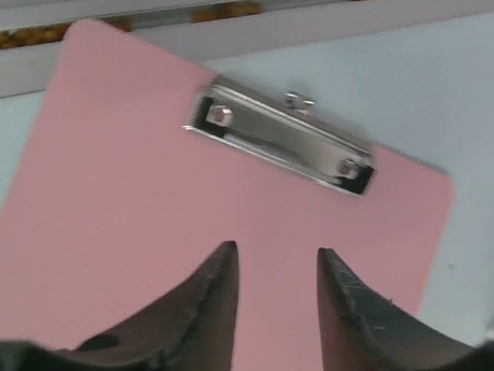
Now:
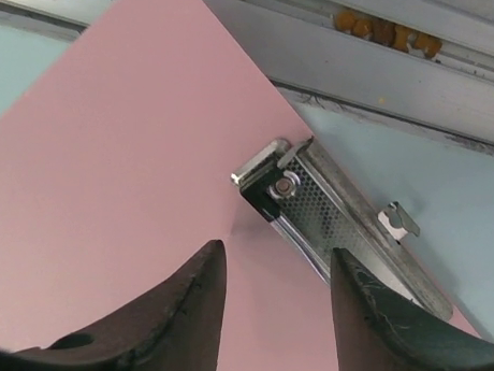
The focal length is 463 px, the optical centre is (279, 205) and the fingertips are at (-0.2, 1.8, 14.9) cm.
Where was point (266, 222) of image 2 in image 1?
[219, 140]
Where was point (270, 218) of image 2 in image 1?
[220, 136]
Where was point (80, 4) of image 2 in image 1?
[34, 78]
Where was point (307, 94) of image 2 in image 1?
[203, 57]
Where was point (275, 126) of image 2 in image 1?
[194, 81]
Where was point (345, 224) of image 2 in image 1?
[271, 121]
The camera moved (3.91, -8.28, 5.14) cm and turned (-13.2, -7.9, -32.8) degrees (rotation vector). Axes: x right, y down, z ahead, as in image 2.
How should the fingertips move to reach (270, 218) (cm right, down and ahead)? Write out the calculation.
Same point in image 1: (220, 136)
Lens distortion: small
Corrected for the turn = (220, 136) rotated by (13.2, 7.9, 32.8) degrees = (360, 22)
Parallax in y = 22 - 218 = -196 px
Pixels from centre = 22 - 205 = -183 px
Depth = (focal length · move down - pixels from centre · move ahead) / parallax = (463 · (-8.28) - (-183) · 5.14) / (-196) = (-3833.64 - (-940.62)) / (-196) = -2893.02 / (-196) = 14.8 cm
Right of the camera = (x - centre x) · depth / focal length = (270 - 279) · 14.8 / 463 = -0.3 cm
Down from the camera = (y - centre y) · depth / focal length = (218 - 205) · 14.8 / 463 = 0.4 cm
From the fingertips = (right, down, depth) - fingertips = (-0.3, 0.4, 14.8) - (-0.2, 1.8, 14.9) = (-0.1, -1.4, -0.1) cm
Between the fingers? maybe
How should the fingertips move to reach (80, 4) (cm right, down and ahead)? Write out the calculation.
Same point in image 1: (34, 78)
Lens distortion: small
Corrected for the turn = (34, 78) rotated by (13.2, 7.9, 32.8) degrees = (227, -140)
Parallax in x = 227 - 80 = 147 px
Pixels from centre = 227 - 279 = -52 px
Depth = (focal length · move right - pixels from centre · move ahead) / parallax = (463 · 3.91 - (-52) · 5.14) / 147 = (1810.33 - (-267.28)) / 147 = 2077.61 / 147 = 14.1 cm
Right of the camera = (x - centre x) · depth / focal length = (80 - 279) · 14.1 / 463 = -6.1 cm
Down from the camera = (y - centre y) · depth / focal length = (4 - 205) · 14.1 / 463 = -6.1 cm
From the fingertips = (right, down, depth) - fingertips = (-6.1, -6.1, 14.1) - (-0.2, 1.8, 14.9) = (-5.9, -7.9, -0.8) cm
Between the fingers? no
